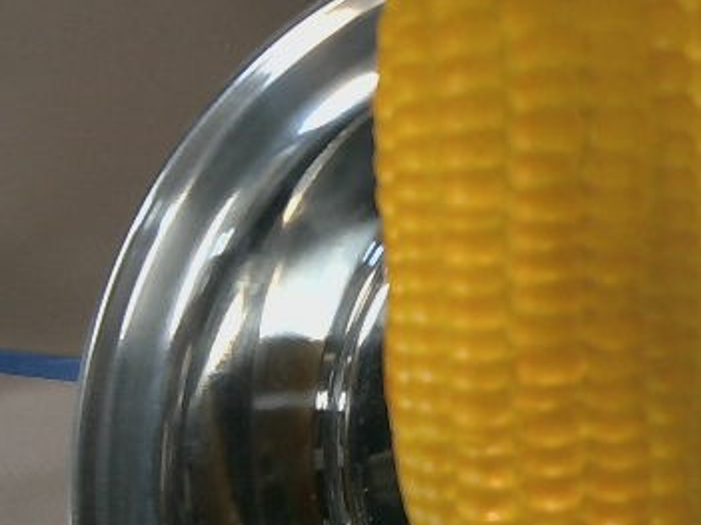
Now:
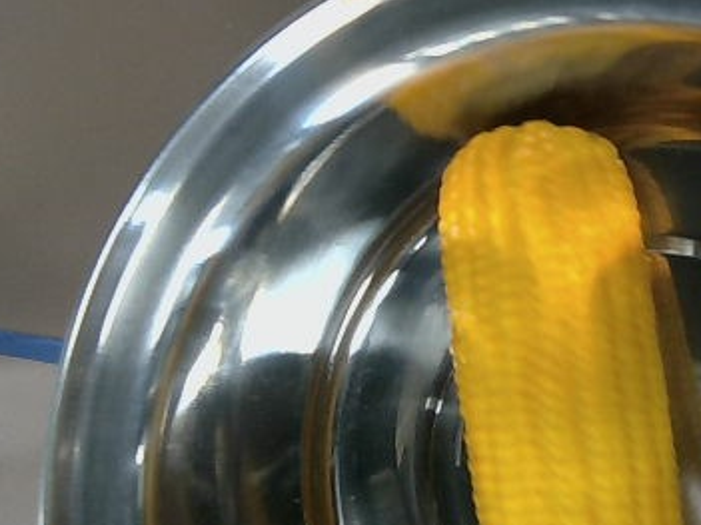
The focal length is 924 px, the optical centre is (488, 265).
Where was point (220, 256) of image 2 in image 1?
[226, 259]
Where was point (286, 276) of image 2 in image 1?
[291, 276]
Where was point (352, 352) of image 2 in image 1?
[359, 347]
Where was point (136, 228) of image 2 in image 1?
[149, 230]
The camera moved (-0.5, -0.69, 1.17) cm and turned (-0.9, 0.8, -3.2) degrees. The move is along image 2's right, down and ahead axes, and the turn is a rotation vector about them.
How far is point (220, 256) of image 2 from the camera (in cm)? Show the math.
Same point in image 1: (226, 259)
Lens distortion: small
Corrected for the turn = (226, 259) rotated by (0.9, -0.8, 3.2) degrees = (213, 229)
Shift in y = 229 − 256 = -27 px
Pixels from centre = 229 − 265 = -36 px
Depth = (focal length × move down − pixels from centre × move ahead) / shift = (924 × (-0.69) − (-36) × 1.17) / (-27) = (-637.56 − (-42.12)) / (-27) = -595.44 / (-27) = 22.1 cm
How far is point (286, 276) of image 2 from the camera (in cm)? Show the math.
Same point in image 1: (291, 276)
Lens distortion: small
Corrected for the turn = (291, 276) rotated by (0.9, -0.8, 3.2) degrees = (278, 250)
Shift in y = 250 − 276 = -26 px
Pixels from centre = 250 − 265 = -15 px
Depth = (focal length × move down − pixels from centre × move ahead) / shift = (924 × (-0.69) − (-15) × 1.17) / (-26) = (-637.56 − (-17.55)) / (-26) = -620.01 / (-26) = 23.8 cm
